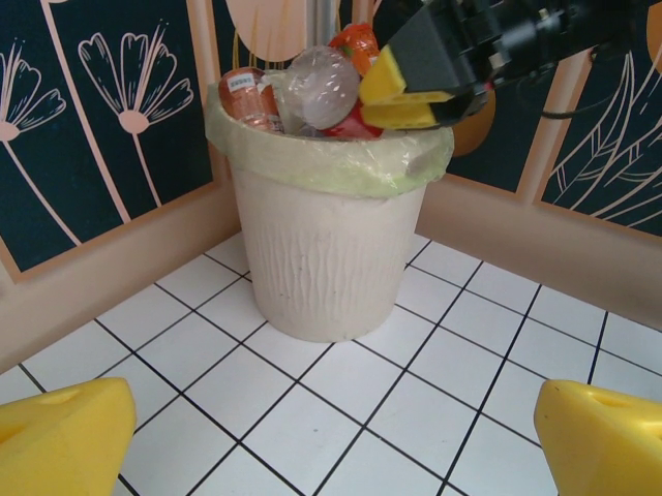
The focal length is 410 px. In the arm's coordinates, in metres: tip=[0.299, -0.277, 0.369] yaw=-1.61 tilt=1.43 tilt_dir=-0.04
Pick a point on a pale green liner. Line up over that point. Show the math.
Pale green liner: pixel (342, 171)
Spot straight below the gripper: below the image
Offset right in the image ≈ 0.012 m
Offset up in the image ≈ 0.300 m
Image right, in the arm's axes = (cos(yaw), sin(yaw)) = (cos(-1.61), sin(-1.61)) = (-0.039, -0.999)
Image up, in the arm's axes = (-sin(yaw), cos(yaw)) = (0.999, -0.039)
Move = offset right × image right + offset up × image up = 0.012 × (-0.039, -0.999) + 0.300 × (0.999, -0.039) = (0.299, -0.024) m
Goal = tip + move = (0.299, -0.277) + (0.299, -0.024) = (0.598, -0.301) m
Length of the move = √(0.299² + (-0.024)²) = 0.300 m
Lined up to begin with (within 0.02 m)? 0.300 ≥ 0.02, so no
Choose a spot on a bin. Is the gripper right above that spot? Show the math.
Bin: pixel (321, 259)
Spot straight below the gripper: below the image
Offset right in the image ≈ -0.006 m
Offset up in the image ≈ 0.317 m
Image right, in the arm's axes = (cos(yaw), sin(yaw)) = (cos(-1.61), sin(-1.61)) = (-0.039, -0.999)
Image up, in the arm's axes = (-sin(yaw), cos(yaw)) = (0.999, -0.039)
Move = offset right × image right + offset up × image up = -0.006 × (-0.039, -0.999) + 0.317 × (0.999, -0.039) = (0.317, -0.006) m
Goal = tip + move = (0.299, -0.277) + (0.317, -0.006) = (0.616, -0.283) m
Length of the move = √(0.317² + (-0.006)²) = 0.317 m
Lined up (within 0.02 m)? 0.317 ≥ 0.02, so no
